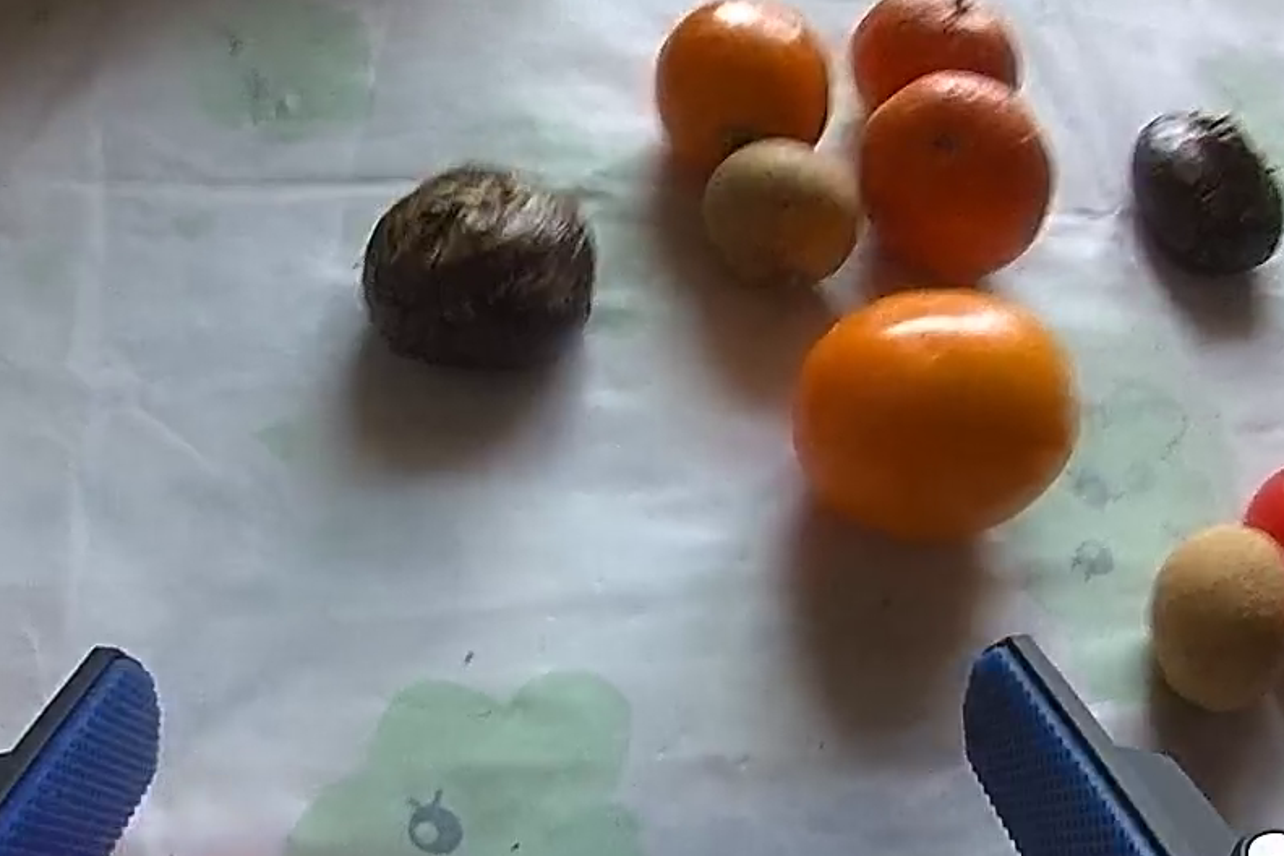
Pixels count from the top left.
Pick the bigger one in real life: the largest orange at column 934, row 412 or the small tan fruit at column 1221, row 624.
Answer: largest orange
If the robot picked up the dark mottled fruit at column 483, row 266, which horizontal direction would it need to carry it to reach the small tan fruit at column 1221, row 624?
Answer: right
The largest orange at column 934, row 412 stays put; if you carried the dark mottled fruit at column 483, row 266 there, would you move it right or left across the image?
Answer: right
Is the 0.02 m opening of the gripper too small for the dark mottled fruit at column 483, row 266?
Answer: Yes.
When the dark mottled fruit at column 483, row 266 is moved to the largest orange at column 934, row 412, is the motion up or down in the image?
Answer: down
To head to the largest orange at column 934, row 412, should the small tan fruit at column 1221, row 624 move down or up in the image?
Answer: up
